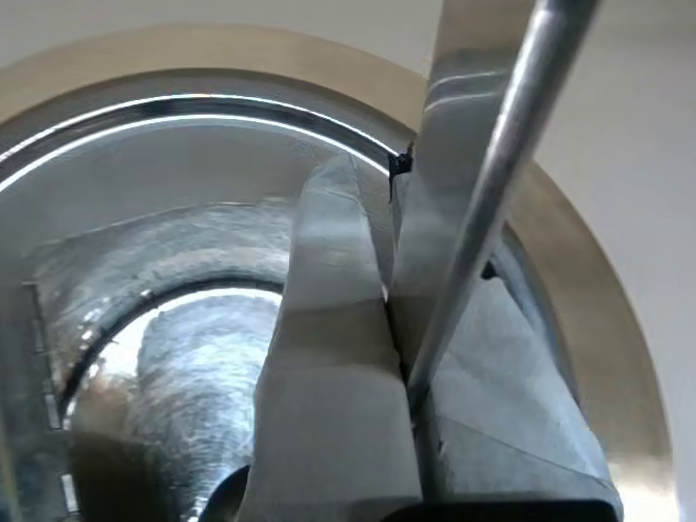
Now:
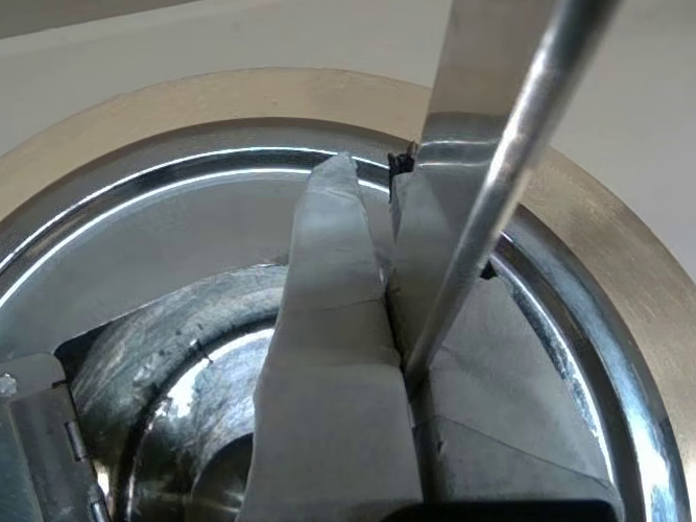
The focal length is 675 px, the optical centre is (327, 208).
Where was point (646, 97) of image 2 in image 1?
[596, 108]
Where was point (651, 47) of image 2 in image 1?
[607, 64]
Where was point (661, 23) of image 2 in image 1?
[618, 45]
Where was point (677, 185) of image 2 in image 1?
[613, 189]
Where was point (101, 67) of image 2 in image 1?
[100, 4]
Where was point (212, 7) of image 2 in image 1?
out of view
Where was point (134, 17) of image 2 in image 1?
out of view
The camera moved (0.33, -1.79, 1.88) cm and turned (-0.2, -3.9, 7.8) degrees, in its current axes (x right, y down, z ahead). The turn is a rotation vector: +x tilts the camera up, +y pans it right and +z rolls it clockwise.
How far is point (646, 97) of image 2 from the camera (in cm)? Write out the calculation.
In image 1: (596, 108)
Lens distortion: small
Corrected for the turn = (596, 108) rotated by (0.2, 3.9, -7.8) degrees = (634, 63)
Shift in y = 63 − 97 = -34 px
Pixels from centre = 63 − 208 = -145 px
Depth = (focal length × move down − pixels from centre × move ahead) / shift = (675 × (-1.79) − (-145) × 1.88) / (-34) = (-1208.25 − (-272.6)) / (-34) = -935.65 / (-34) = 27.5 cm
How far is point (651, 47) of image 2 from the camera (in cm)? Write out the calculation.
In image 1: (607, 64)
Lens distortion: small
Corrected for the turn = (607, 64) rotated by (0.2, 3.9, -7.8) degrees = (639, 16)
Shift in y = 16 − 47 = -31 px
Pixels from centre = 16 − 208 = -192 px
Depth = (focal length × move down − pixels from centre × move ahead) / shift = (675 × (-1.79) − (-192) × 1.88) / (-31) = (-1208.25 − (-360.96)) / (-31) = -847.29 / (-31) = 27.3 cm
